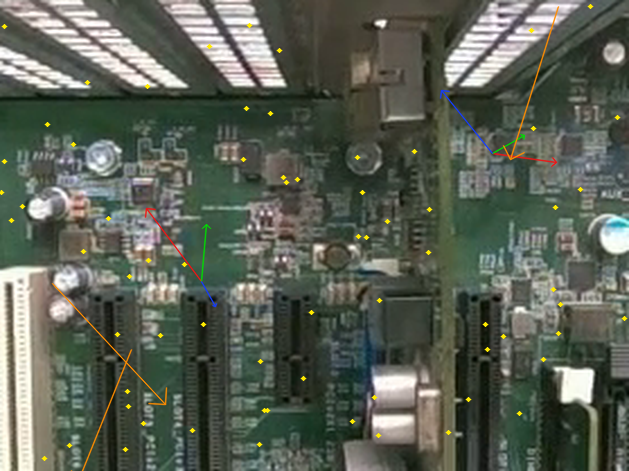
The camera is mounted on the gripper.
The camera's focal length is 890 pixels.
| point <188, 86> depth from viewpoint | 18.5 centimeters |
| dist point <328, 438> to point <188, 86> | 8.4 centimeters |
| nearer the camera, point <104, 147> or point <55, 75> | point <55, 75> |
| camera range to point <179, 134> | 20.2 centimeters |
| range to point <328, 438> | 20.3 centimeters |
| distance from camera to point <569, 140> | 20.0 centimeters |
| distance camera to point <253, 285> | 20.2 centimeters |
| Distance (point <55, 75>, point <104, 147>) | 3.4 centimeters |
